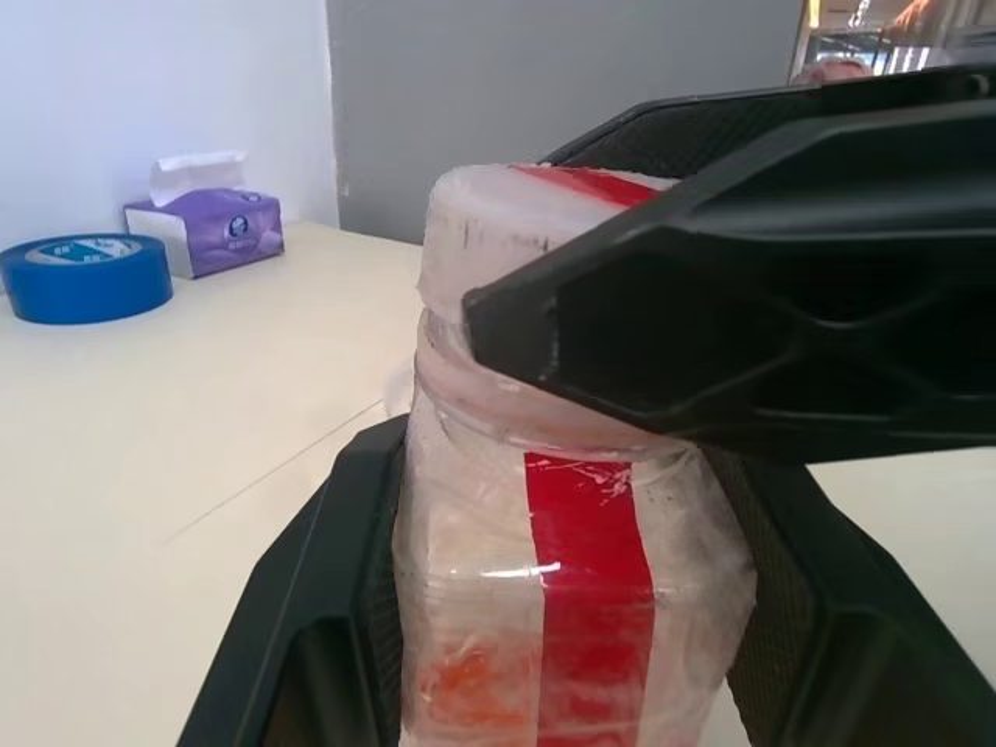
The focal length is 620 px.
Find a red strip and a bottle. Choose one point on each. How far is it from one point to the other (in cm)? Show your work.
Red strip: pixel (585, 533), depth: about 6.4 cm
Bottle: pixel (576, 579), depth: about 6.0 cm
Difference in the image plane: about 0.4 cm
Depth difference = 6.4 - 6.0 = 0.4 cm
Distance = sqrt(difference in the image plane^2 + depth difference^2) = sqrt(0.4^2 + 0.4^2) = 0.6 cm
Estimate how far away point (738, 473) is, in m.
0.07
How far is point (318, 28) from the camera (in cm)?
73.7
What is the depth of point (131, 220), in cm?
58.6
